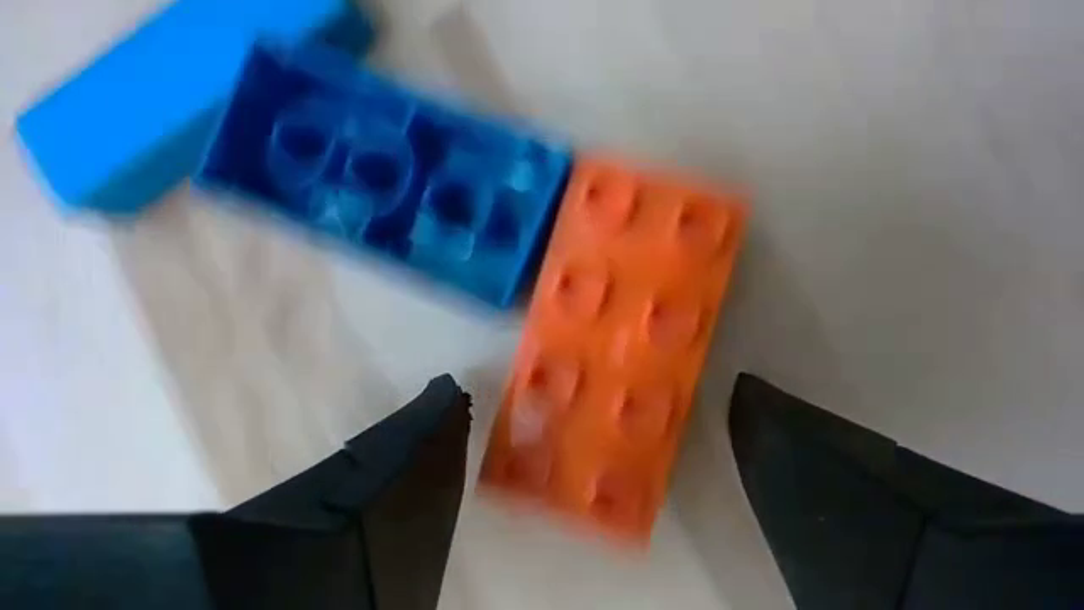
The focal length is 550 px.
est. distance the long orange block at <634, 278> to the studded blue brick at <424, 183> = 1.6 inches
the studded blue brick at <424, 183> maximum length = 2.5 inches
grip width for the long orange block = 1.2 inches
